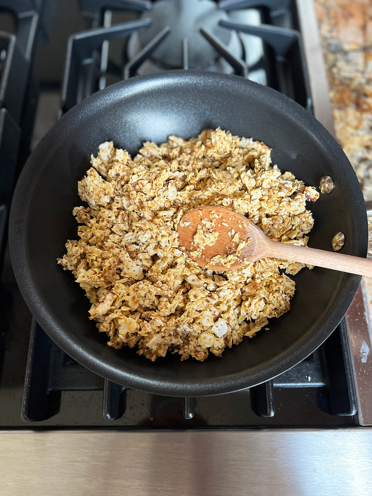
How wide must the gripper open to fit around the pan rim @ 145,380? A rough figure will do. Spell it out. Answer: Two hundred eighty-seven millimetres.
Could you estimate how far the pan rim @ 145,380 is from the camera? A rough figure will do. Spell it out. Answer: Four hundred fourteen millimetres.
